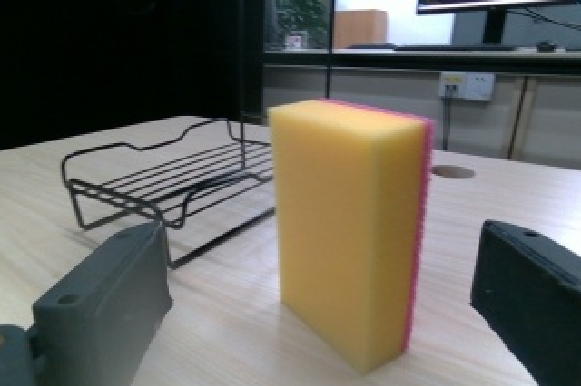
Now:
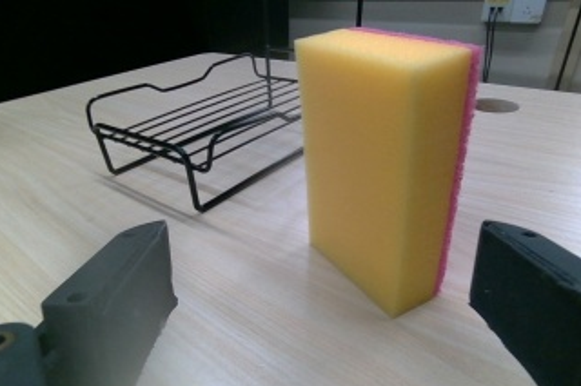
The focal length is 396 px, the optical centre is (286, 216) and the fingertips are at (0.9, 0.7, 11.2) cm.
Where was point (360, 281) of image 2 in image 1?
[330, 338]
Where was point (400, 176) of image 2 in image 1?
[365, 233]
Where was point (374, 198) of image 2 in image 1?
[342, 254]
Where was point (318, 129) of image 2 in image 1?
[290, 189]
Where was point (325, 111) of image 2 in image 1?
[297, 172]
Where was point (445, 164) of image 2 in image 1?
[407, 222]
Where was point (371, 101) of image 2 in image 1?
[338, 164]
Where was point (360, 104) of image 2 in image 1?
[328, 166]
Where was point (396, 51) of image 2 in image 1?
[360, 121]
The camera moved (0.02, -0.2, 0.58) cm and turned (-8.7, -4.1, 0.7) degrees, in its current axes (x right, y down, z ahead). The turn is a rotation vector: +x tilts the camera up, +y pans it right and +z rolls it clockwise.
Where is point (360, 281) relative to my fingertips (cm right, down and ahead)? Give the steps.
Same point in image 1: (330, 338)
Lens distortion: small
Without the rotation = (330, 338) rotated by (8.7, 4.1, -0.7) degrees = (358, 275)
Disparity in y = 275 - 281 = -6 px, too small to triangulate
Estimated depth ~ 18.9 cm
Right of the camera = (x - centre x) * depth / focal length = (360 - 286) * 18.9 / 396 = 3.5 cm
Down from the camera = (y - centre y) * depth / focal length = (281 - 216) * 18.9 / 396 = 3.1 cm
Offset = (right, down, depth) - fingertips = (3.5, 3.1, 18.9) - (0.9, 0.7, 11.2) = (2.6, 2.4, 7.7) cm
Between the fingers? no
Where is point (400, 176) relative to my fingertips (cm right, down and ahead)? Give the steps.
Same point in image 1: (365, 233)
Lens distortion: small
Without the rotation = (365, 233) rotated by (8.7, 4.1, -0.7) degrees = (395, 171)
Disparity in x = 395 - 400 = -5 px, too small to triangulate
Estimated depth ~ 13.8 cm
Right of the camera = (x - centre x) * depth / focal length = (400 - 286) * 13.8 / 396 = 4.0 cm
Down from the camera = (y - centre y) * depth / focal length = (176 - 216) * 13.8 / 396 = -1.4 cm
Offset = (right, down, depth) - fingertips = (4.0, -1.4, 13.8) - (0.9, 0.7, 11.2) = (3.1, -2.1, 2.6) cm
Between the fingers? no
